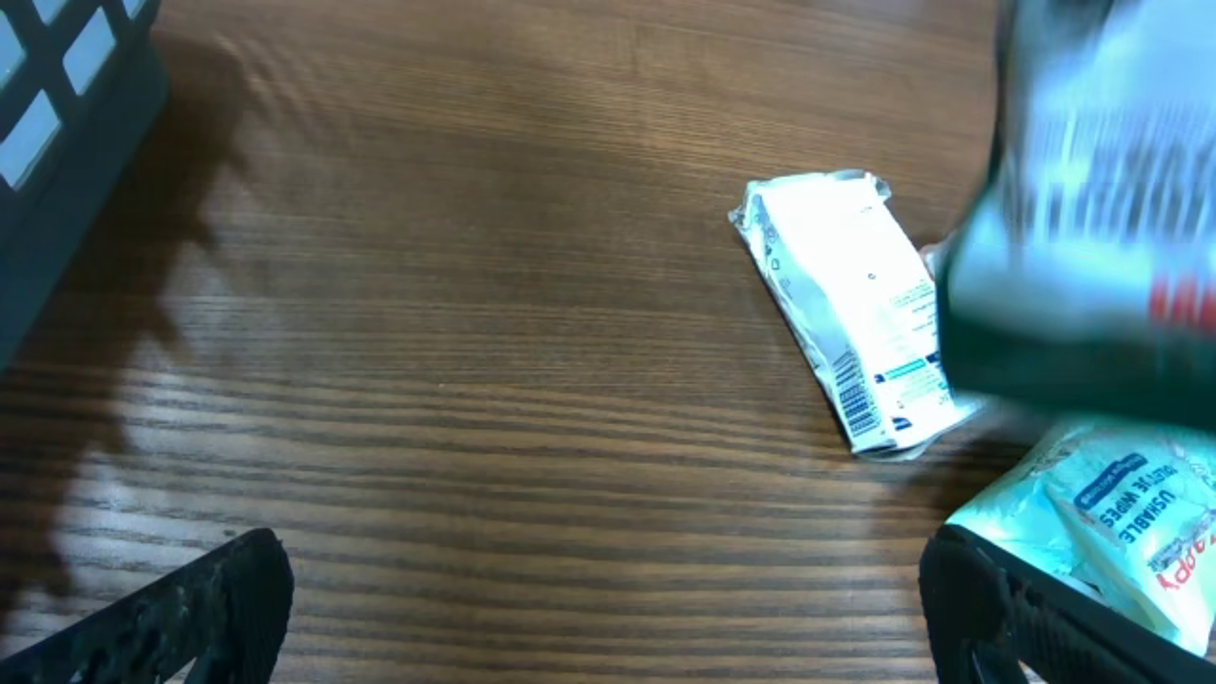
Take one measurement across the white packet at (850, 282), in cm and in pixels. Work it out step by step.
Physical size ≈ 11.7 cm
Opposite edges: (796, 177), (932, 438)
Size in the image = √((932 − 796)² + (438 − 177)²) = 294 px
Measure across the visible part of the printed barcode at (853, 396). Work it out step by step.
Physical size ≈ 2.9 cm
Opposite edges: (840, 357), (865, 431)
Size in the image = √((865 − 840)² + (431 − 357)²) = 78 px
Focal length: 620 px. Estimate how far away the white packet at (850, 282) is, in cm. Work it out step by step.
Depth = focal length × physical size ÷ size in the image = 620 × 11.7 ÷ 294 = 24.7 cm
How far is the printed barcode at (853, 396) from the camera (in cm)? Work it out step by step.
Depth = focal length × physical size ÷ size in the image = 620 × 2.9 ÷ 78 = 23.1 cm
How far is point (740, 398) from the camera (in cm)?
23.3
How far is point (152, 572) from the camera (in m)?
0.166
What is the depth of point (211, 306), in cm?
20.5
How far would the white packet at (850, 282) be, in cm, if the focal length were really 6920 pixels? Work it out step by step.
Depth = focal length × physical size ÷ size in the image = 6920 × 11.7 ÷ 294 = 275.4 cm
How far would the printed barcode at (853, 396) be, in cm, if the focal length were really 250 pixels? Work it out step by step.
Depth = focal length × physical size ÷ size in the image = 250 × 2.9 ÷ 78 = 9.3 cm
